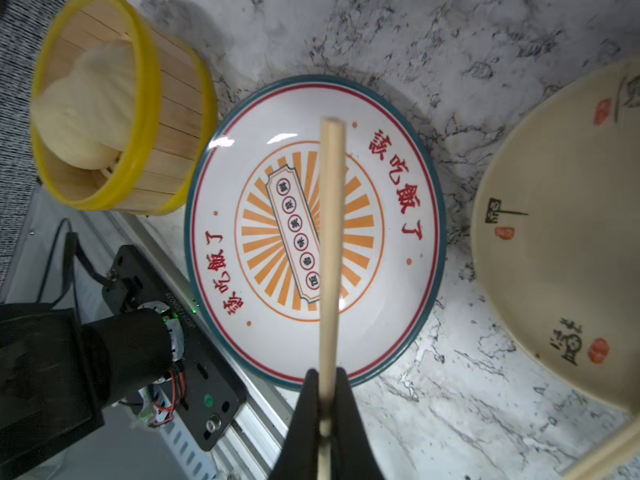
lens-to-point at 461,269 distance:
16.4 cm
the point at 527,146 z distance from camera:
13.9 cm
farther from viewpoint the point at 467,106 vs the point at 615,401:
the point at 467,106
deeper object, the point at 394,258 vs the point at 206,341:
the point at 206,341
